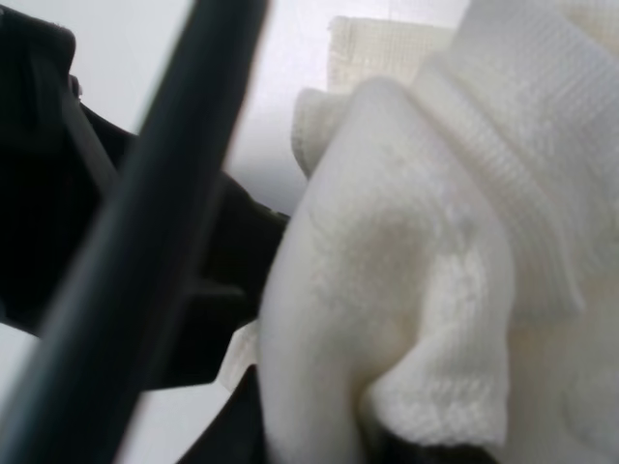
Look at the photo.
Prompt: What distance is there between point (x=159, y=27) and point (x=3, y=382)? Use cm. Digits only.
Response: 22.0

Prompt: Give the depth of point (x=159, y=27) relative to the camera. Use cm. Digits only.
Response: 25.6

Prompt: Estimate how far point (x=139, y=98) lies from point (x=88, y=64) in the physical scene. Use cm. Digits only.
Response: 4.6

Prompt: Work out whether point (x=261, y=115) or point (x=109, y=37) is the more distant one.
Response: point (x=109, y=37)

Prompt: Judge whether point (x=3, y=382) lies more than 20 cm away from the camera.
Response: yes

